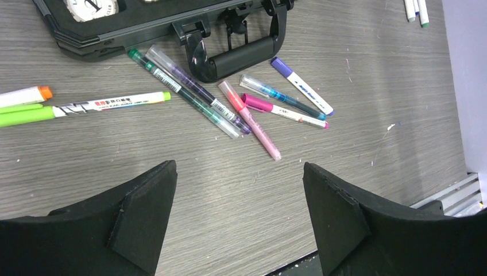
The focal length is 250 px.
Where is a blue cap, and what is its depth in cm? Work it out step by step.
Location: (278, 64)
Opposite edges: (273, 59), (289, 75)
Apparent size = √((289 − 273)² + (75 − 59)²) = 23 px
Real size ≈ 3.1 cm
Distance = focal length × real size ÷ apparent size = 250 × 3.1 ÷ 23 = 33.7 cm
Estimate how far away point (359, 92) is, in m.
0.414
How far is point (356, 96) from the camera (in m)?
0.409
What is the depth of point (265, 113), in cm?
31.9
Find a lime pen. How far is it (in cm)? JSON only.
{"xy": [17, 114], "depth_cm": 19.2}
